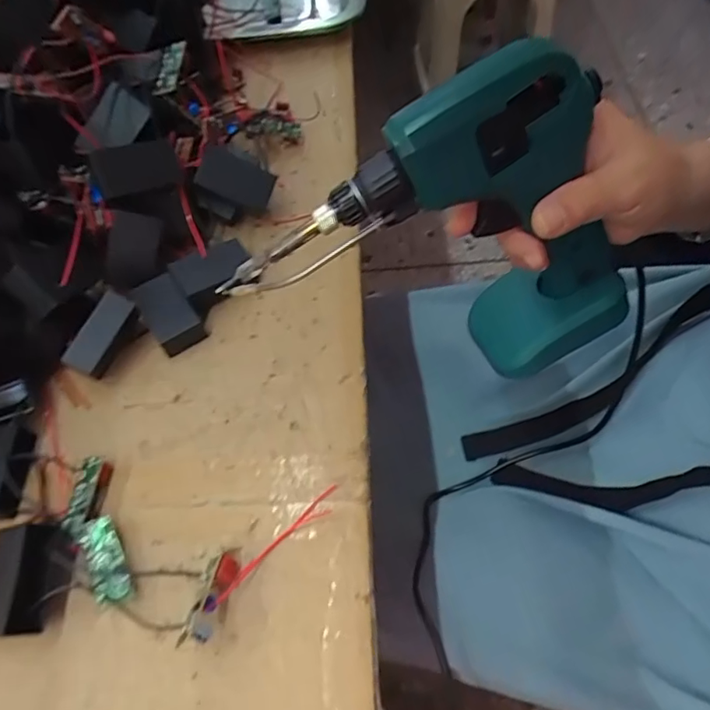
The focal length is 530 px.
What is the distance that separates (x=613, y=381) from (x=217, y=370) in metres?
0.342

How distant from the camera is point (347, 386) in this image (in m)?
0.310

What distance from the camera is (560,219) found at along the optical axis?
25.4 centimetres

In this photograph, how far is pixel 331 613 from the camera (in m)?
0.250

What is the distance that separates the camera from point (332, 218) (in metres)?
0.243

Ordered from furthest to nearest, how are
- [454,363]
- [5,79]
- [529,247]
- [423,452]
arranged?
[423,452] > [454,363] > [5,79] > [529,247]

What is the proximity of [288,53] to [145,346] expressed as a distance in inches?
12.29

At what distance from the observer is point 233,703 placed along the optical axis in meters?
0.234

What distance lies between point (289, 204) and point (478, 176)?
0.185 meters

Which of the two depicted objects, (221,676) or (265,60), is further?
(265,60)

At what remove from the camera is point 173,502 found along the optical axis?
283 mm

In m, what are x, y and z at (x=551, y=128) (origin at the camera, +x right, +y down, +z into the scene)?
(0.089, -0.103, 0.241)

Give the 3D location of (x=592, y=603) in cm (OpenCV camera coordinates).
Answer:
(17.5, 18.3, 39.2)

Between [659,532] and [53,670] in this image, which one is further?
[659,532]

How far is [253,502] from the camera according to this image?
0.279m

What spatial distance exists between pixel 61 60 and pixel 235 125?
112 millimetres

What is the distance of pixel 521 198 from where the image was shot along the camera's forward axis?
26.4 cm

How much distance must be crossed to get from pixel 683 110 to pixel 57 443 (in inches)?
71.22

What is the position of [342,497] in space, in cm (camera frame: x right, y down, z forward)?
(-0.6, 7.4, 27.6)

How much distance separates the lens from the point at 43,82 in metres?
0.339

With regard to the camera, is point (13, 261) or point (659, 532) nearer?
point (13, 261)

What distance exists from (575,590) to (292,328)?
294 mm

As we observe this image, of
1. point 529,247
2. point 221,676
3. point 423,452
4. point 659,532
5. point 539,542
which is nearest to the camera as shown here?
point 221,676
